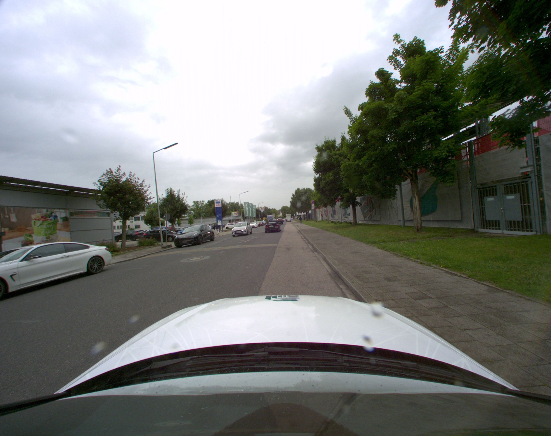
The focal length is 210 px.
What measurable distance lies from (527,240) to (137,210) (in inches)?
866

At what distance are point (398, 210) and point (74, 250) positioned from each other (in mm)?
18929

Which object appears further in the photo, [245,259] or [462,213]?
[462,213]

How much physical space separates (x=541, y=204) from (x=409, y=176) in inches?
183

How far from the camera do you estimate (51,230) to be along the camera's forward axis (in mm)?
14517

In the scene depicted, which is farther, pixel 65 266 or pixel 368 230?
pixel 368 230

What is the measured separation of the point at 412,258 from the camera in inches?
224

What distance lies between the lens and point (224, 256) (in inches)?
346

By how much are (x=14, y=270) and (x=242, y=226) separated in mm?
17179

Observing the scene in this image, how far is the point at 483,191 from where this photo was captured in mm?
9117

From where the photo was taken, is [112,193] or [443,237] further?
[112,193]

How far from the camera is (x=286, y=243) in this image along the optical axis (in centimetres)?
1222

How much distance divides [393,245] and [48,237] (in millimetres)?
21228

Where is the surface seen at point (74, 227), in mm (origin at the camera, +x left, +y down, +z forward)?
(16068, 866, 16166)

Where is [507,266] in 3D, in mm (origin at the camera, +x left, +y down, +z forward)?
(-4533, 972, 4094)

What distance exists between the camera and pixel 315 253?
29.0 ft

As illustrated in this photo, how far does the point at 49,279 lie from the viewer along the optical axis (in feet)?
20.8

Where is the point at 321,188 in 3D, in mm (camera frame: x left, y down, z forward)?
(-4141, -2724, 20167)

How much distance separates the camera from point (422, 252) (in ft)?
19.6

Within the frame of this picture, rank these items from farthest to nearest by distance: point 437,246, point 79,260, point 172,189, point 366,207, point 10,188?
point 172,189 → point 366,207 → point 10,188 → point 79,260 → point 437,246

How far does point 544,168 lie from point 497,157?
1655mm

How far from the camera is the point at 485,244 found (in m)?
6.06

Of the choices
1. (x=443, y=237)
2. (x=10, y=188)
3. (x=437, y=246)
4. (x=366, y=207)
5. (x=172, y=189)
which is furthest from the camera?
(x=172, y=189)
